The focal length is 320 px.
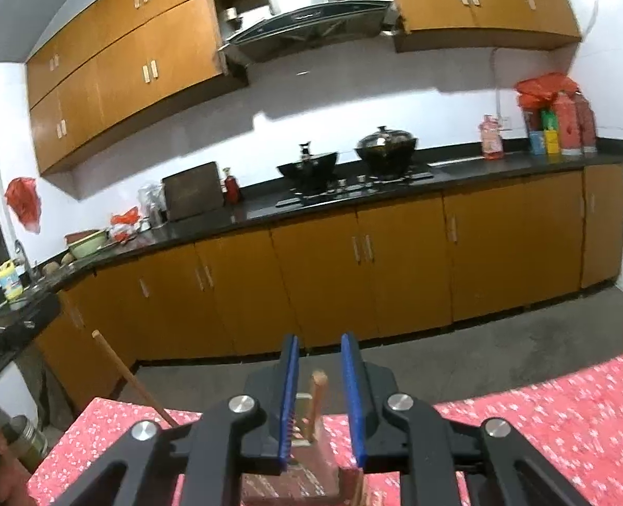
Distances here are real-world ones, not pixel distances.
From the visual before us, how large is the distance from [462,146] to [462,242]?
28.24 inches

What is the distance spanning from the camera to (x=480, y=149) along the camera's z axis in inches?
64.98

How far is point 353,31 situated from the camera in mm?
1422

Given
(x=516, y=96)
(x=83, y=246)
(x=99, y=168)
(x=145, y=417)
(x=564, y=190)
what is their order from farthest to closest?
1. (x=99, y=168)
2. (x=83, y=246)
3. (x=516, y=96)
4. (x=564, y=190)
5. (x=145, y=417)

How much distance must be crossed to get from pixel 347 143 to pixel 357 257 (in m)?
0.756

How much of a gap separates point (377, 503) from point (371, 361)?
4.038ft

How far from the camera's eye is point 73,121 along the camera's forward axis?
1.516 meters

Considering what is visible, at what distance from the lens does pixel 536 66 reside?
142.1 centimetres

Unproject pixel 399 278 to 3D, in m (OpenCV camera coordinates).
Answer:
(0.395, 0.113, 1.400)

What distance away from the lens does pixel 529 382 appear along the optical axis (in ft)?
3.272

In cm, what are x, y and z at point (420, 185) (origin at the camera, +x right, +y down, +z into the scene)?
(45.1, -28.3, 125.4)

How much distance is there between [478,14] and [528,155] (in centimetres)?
82.0

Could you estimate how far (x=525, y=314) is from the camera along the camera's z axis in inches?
55.55

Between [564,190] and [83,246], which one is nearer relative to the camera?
[564,190]

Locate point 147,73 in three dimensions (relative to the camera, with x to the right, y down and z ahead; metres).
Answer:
(-0.902, -0.989, 1.388)

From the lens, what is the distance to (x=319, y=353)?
63.80 inches

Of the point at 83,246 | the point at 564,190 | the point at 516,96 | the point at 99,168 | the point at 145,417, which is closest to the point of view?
the point at 145,417

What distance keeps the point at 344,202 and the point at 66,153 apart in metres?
1.843

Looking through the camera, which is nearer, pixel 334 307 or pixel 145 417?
pixel 145 417

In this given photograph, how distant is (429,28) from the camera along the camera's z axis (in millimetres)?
1190

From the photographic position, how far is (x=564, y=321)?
1.230 m

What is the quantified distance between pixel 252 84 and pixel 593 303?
2360 mm
